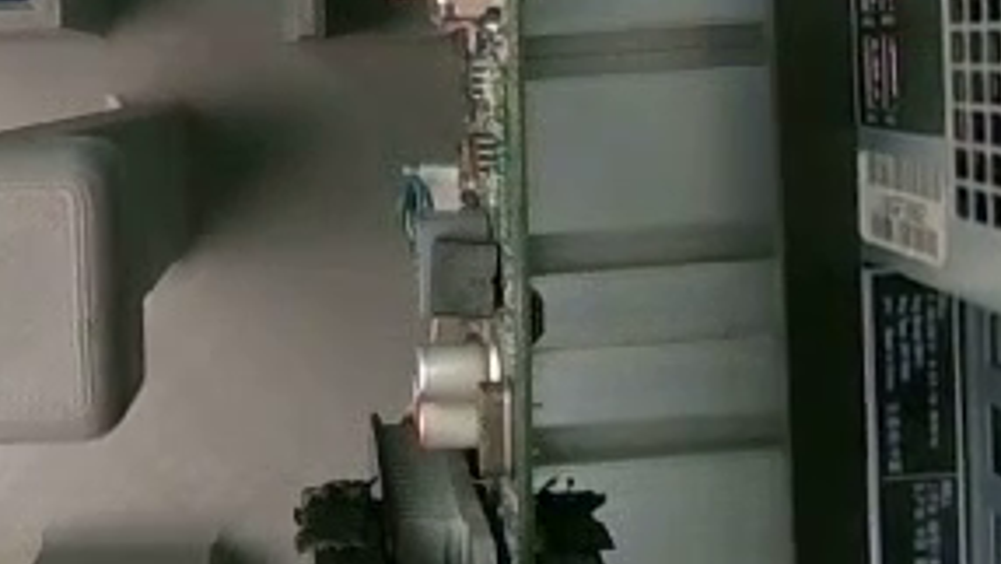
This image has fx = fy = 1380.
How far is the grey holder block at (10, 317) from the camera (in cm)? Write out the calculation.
Actual span ≈ 3.0 cm
Edges: (2, 133), (16, 444)
Span in pixels = sqrt((16 - 2)^2 + (444 - 133)^2) = 311 px
Distance from the camera = focal length * actual span / span in pixels = 1380 * 3.0 / 311 = 13.3 cm
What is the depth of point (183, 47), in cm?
27.1
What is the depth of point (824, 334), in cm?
26.5
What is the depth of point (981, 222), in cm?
21.3
